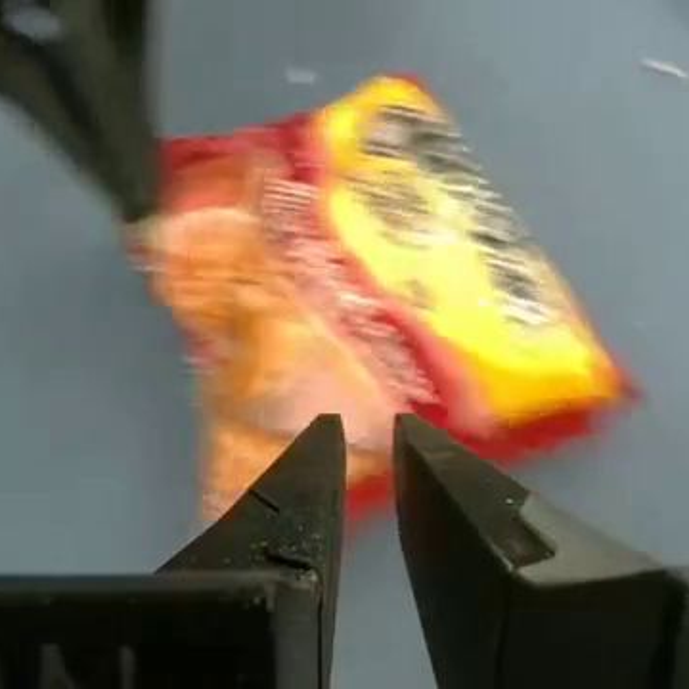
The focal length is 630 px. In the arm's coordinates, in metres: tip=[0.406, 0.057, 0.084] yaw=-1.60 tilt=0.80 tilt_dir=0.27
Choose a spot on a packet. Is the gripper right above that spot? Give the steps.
Packet: at (360, 288)
Spot straight below the gripper: (439, 509)
Error right in the image ≈ -0.013 m
Error up in the image ≈ 0.053 m
Image right, in the arm's axes = (cos(yaw), sin(yaw)) = (cos(-1.60), sin(-1.60)) = (-0.029, -1.000)
Image up, in the arm's axes = (-sin(yaw), cos(yaw)) = (1.000, -0.029)
Move = error right × image right + error up × image up = -0.013 × (-0.029, -1.000) + 0.053 × (1.000, -0.029) = (0.053, 0.011) m
New position = tip + move = (0.406, 0.057) + (0.053, 0.011) = (0.459, 0.068) m
Distance to move = √(0.053² + 0.011²) = 0.054 m
Lined up (within 0.02 m)? 0.054 ≥ 0.02, so no
